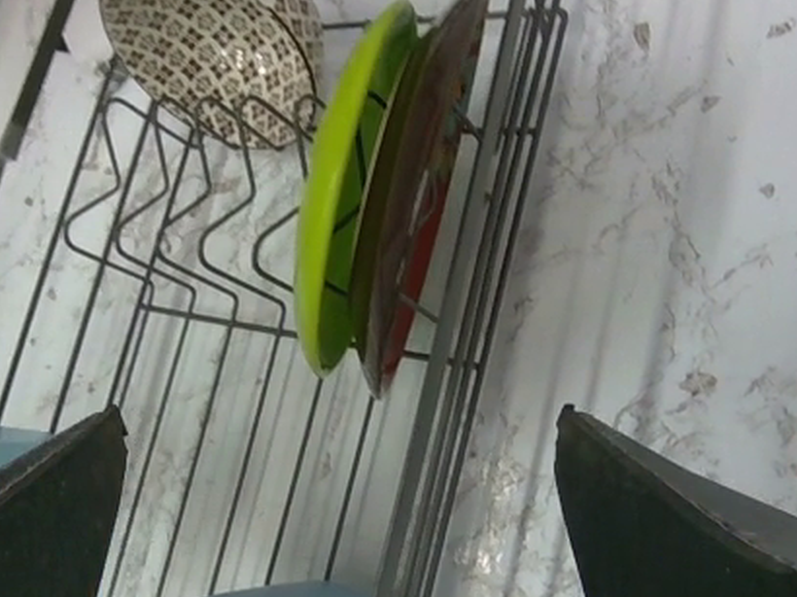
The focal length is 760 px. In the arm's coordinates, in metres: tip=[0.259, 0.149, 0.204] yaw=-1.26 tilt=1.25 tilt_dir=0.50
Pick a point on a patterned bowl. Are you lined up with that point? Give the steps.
Patterned bowl: pixel (210, 20)
Where the gripper would land if it went straight down: (578, 510)
Gap right in the image ≈ -0.151 m
Gap up in the image ≈ 0.260 m
Image right, in the arm's axes = (cos(yaw), sin(yaw)) = (cos(-1.26), sin(-1.26)) = (0.306, -0.952)
Image up, in the arm's axes = (-sin(yaw), cos(yaw)) = (0.952, 0.306)
Move = gap right × image right + gap up × image up = -0.151 × (0.306, -0.952) + 0.260 × (0.952, 0.306) = (0.201, 0.223) m
Goal = tip + move = (0.259, 0.149) + (0.201, 0.223) = (0.460, 0.372) m
Distance to move = √(0.201² + 0.223²) = 0.300 m
Lined up (within 0.02 m)? 0.300 ≥ 0.02, so no
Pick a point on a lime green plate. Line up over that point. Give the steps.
Lime green plate: pixel (345, 146)
Where the gripper would land if it went straight down: (578, 510)
Gap right in the image ≈ -0.027 m
Gap up in the image ≈ 0.100 m
Image right, in the arm's axes = (cos(yaw), sin(yaw)) = (cos(-1.26), sin(-1.26)) = (0.306, -0.952)
Image up, in the arm's axes = (-sin(yaw), cos(yaw)) = (0.952, 0.306)
Move = gap right × image right + gap up × image up = -0.027 × (0.306, -0.952) + 0.100 × (0.952, 0.306) = (0.087, 0.056) m
Goal = tip + move = (0.259, 0.149) + (0.087, 0.056) = (0.346, 0.205) m
Distance to move = √(0.087² + 0.056²) = 0.103 m
Lined up before the move (within 0.02 m)? 0.103 ≥ 0.02, so no
